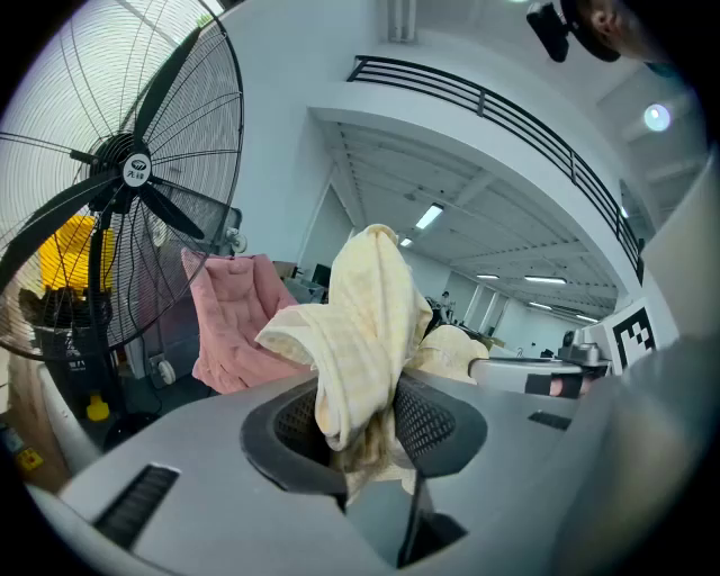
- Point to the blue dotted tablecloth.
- I can't spot any blue dotted tablecloth.
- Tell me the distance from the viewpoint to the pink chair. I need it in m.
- Its depth is about 0.77 m.
